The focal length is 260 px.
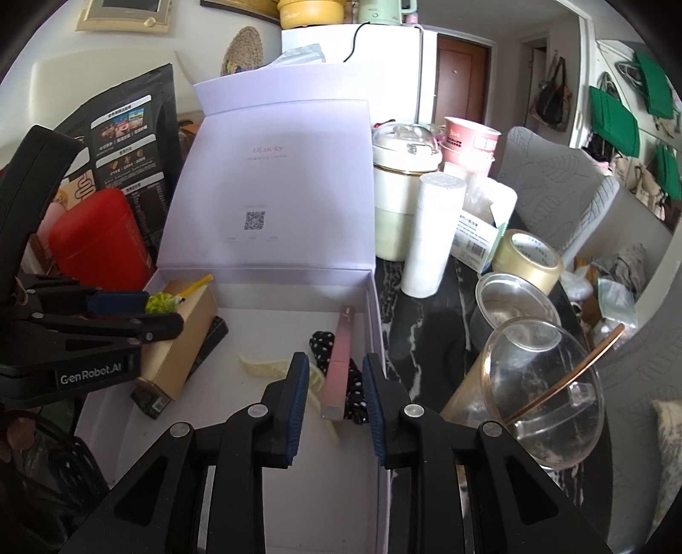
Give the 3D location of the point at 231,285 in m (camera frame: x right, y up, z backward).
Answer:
(-0.101, 0.005, -0.242)

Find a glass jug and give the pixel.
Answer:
(546, 391)

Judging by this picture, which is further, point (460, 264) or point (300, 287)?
point (460, 264)

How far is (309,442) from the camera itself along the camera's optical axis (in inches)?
6.70

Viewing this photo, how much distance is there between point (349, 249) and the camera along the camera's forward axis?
227 mm

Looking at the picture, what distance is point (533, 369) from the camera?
0.388 feet

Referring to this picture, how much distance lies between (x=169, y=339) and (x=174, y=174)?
0.216 metres

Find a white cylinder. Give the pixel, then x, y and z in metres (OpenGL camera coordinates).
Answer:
[430,234], at (0.090, 0.053, -0.232)

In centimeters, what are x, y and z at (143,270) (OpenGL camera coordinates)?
(-19.8, 2.1, -21.8)

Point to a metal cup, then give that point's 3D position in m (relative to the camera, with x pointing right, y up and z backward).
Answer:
(512, 302), at (0.192, -0.013, -0.239)

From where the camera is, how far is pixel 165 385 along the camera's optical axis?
6.09 inches

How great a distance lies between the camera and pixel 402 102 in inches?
26.40

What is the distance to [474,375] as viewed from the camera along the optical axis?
0.365ft

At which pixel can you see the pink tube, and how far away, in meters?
(338, 357), 0.177 meters

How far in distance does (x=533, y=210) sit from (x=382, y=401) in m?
0.605

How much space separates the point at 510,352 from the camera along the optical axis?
0.115m

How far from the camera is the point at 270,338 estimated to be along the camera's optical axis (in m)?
0.238

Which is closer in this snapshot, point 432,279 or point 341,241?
point 341,241

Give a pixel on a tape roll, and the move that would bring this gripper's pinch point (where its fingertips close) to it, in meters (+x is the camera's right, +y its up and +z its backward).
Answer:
(528, 259), offset (0.237, 0.075, -0.130)

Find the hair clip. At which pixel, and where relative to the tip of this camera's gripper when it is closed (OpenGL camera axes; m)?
(264,366), offset (-0.059, -0.026, -0.074)

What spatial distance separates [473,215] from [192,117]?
0.564m

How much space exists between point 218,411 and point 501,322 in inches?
11.33

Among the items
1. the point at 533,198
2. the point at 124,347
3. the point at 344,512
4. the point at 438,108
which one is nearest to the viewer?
the point at 124,347
